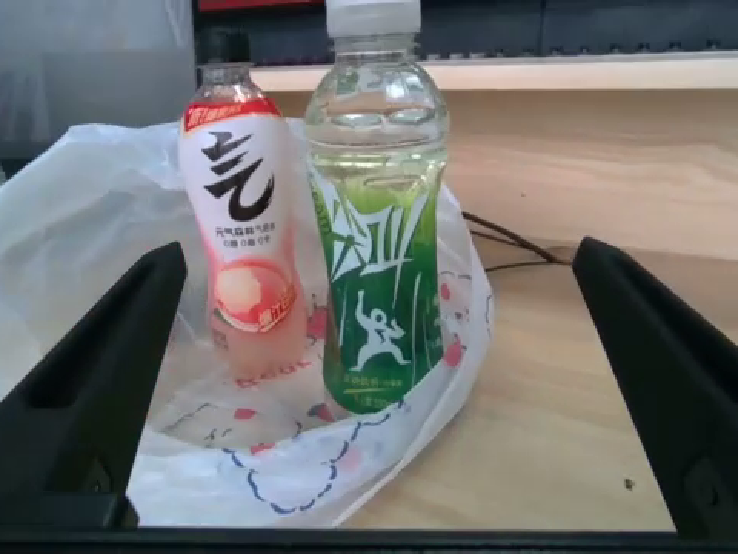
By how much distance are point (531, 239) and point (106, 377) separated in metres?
0.507

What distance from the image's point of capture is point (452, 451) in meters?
0.272

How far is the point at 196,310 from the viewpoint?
37.3 cm

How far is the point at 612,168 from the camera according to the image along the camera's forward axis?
485mm

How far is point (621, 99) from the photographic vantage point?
0.457 m

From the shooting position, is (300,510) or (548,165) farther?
(548,165)

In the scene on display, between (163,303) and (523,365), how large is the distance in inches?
11.18

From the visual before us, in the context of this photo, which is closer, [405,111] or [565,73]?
[405,111]

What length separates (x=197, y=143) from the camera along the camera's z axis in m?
0.264

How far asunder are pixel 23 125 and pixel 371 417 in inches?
20.01

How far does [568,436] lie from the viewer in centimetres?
28.1

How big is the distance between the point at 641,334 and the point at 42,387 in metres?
0.106

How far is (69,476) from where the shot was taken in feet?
0.217

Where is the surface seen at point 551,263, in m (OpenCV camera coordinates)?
(0.172, -0.012, 0.479)

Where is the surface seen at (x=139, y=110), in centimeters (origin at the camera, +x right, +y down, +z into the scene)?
(-23.3, -16.9, 49.4)

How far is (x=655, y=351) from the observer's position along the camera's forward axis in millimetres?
94

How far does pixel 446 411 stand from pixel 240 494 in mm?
111

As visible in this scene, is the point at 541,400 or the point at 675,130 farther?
the point at 675,130

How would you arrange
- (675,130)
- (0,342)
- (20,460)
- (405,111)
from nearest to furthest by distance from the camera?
(20,460)
(405,111)
(0,342)
(675,130)

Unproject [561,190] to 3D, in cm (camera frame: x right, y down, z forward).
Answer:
(19.4, -8.8, 51.0)

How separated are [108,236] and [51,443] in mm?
310

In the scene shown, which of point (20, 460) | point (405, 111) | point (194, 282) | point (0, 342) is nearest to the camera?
point (20, 460)

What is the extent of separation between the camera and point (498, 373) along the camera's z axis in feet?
1.088
